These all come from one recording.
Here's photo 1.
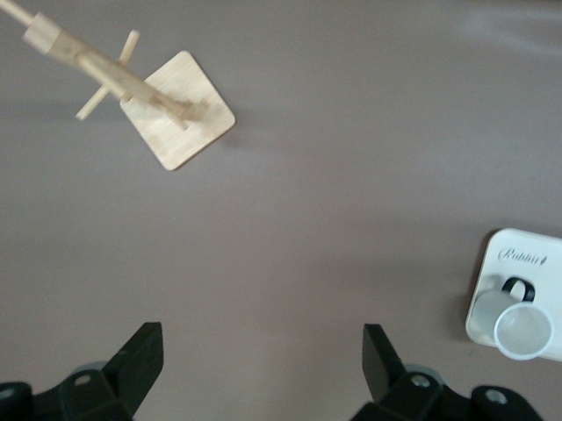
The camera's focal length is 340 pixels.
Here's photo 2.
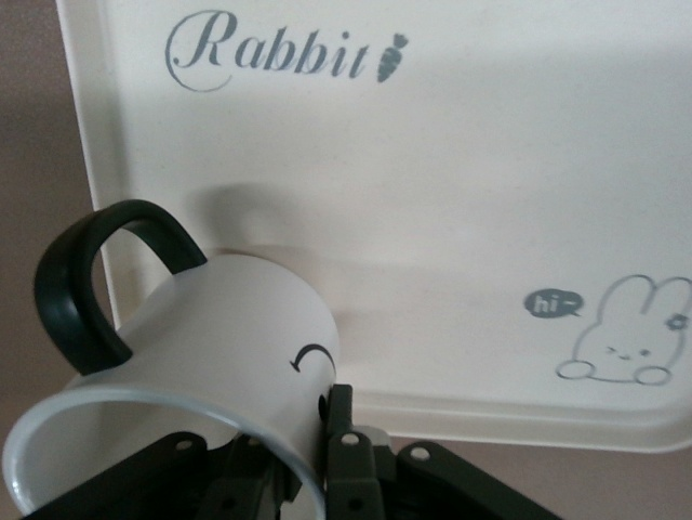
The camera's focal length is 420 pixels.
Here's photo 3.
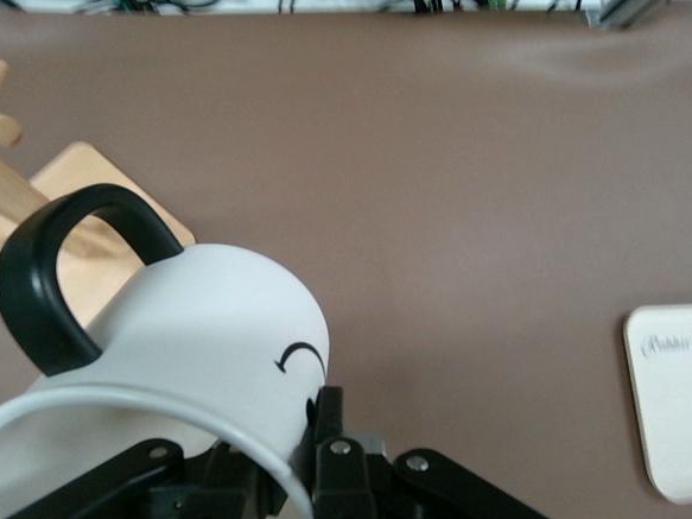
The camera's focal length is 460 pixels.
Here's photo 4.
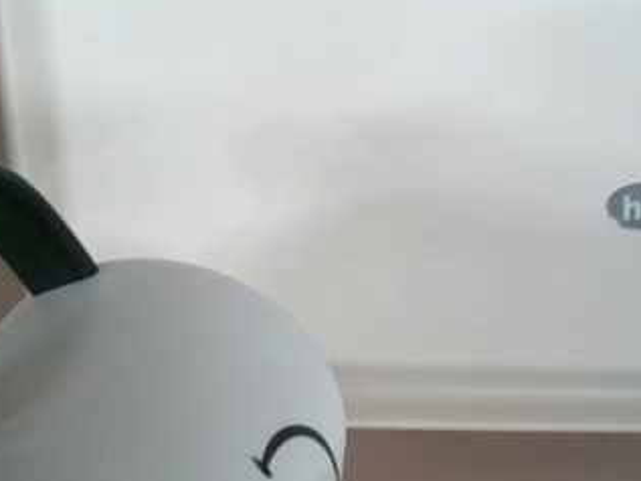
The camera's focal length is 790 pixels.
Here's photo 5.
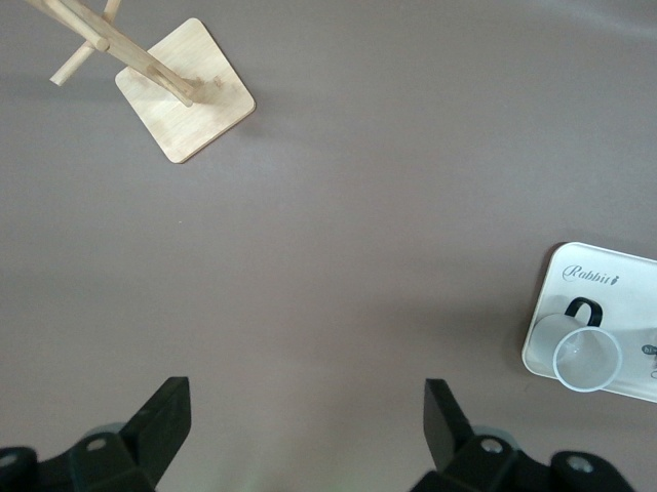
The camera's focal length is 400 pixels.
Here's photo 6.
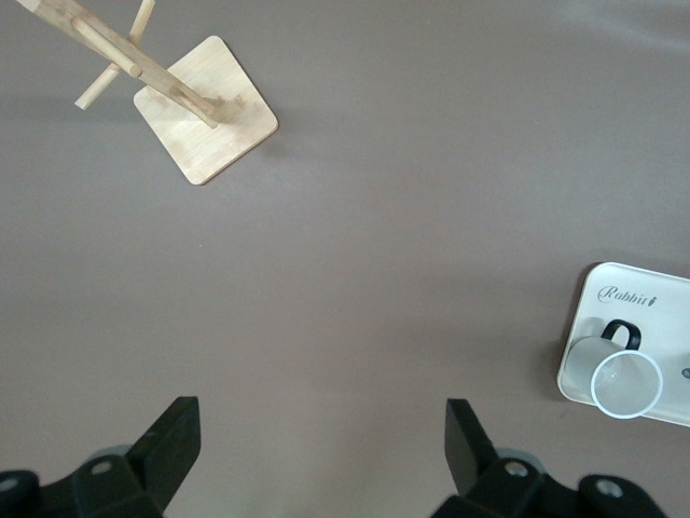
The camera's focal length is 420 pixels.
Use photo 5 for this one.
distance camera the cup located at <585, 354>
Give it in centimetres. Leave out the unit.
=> 60.7
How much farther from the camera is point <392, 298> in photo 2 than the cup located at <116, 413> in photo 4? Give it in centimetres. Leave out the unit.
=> 7.2
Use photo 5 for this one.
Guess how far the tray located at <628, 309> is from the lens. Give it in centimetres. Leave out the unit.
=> 62.6
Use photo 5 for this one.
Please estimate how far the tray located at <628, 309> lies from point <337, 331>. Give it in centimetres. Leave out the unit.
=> 46.5
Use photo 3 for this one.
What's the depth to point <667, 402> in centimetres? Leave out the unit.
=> 56.4
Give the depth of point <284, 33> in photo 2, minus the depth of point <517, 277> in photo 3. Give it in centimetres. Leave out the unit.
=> -40.7
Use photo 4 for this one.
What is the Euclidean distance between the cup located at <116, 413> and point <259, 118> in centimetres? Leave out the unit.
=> 14.0
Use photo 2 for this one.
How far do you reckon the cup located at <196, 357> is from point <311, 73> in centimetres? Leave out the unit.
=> 10.7
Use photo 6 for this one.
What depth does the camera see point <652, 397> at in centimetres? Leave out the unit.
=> 55.9
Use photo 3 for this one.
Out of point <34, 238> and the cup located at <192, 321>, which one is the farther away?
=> cup located at <192, 321>
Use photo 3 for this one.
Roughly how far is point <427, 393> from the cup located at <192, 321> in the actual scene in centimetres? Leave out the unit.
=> 41.9
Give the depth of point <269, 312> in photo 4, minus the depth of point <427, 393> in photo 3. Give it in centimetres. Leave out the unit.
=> -32.8
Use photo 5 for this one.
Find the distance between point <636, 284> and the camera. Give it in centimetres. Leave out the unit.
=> 62.1
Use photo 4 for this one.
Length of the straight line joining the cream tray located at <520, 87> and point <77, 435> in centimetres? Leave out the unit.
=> 17.6
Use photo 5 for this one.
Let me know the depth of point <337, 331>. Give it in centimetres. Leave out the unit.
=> 64.7
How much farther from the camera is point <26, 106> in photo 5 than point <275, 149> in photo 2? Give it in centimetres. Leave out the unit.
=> 45.5
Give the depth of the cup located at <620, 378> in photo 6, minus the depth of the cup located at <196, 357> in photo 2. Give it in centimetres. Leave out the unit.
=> 51.0
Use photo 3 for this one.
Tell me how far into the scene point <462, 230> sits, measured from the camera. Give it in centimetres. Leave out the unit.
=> 54.9
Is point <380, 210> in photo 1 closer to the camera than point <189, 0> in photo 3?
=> No
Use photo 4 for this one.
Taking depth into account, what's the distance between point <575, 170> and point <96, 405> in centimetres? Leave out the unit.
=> 17.8
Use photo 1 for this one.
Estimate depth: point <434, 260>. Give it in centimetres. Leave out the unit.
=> 63.5
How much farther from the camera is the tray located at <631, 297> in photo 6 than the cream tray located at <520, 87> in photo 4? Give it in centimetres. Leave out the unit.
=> 38.8
